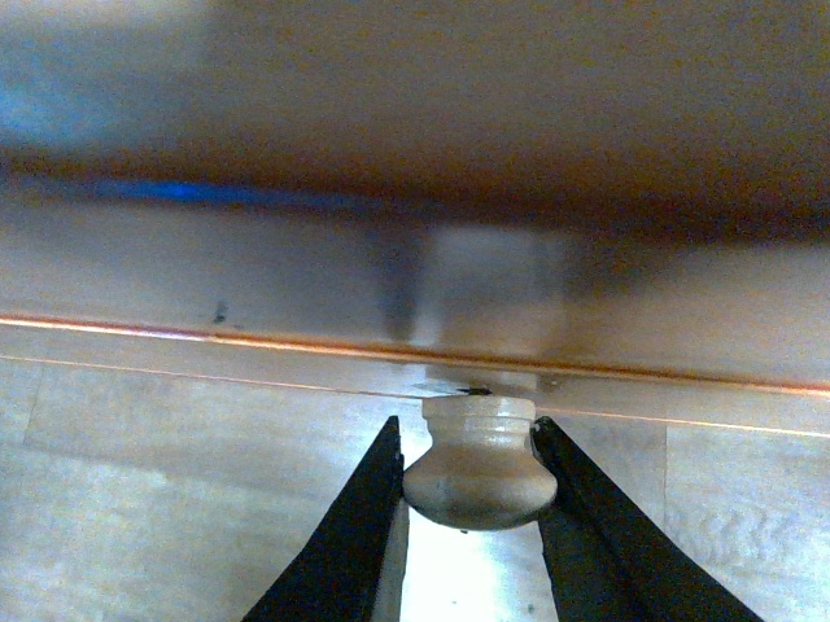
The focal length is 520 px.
Operator: Say the depth of the round wooden knob seen at [480, 461]. [metres] Round it. Return JSON.
Robot: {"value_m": 0.08}
Operator: The round wooden knob seen at [480, 461]: how wide? [metres] Round it. Return JSON.
Robot: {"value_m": 0.02}
